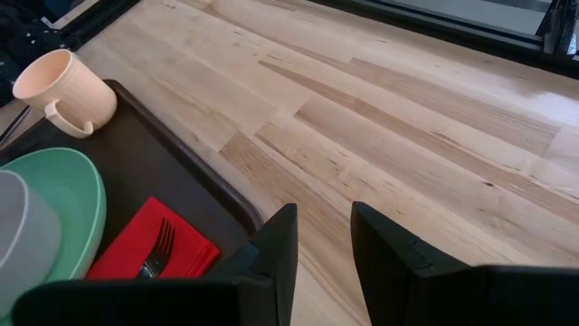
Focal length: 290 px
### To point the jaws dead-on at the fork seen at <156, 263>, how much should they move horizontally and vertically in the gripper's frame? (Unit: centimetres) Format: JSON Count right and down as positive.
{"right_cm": -15.0, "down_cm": 13.9}

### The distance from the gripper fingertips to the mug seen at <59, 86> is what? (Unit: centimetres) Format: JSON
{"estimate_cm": 40.7}

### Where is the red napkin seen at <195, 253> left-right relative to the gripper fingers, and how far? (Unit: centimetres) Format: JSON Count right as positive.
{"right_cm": -10.7}

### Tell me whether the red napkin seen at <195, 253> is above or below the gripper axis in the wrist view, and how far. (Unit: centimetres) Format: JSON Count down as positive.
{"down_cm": 12.4}

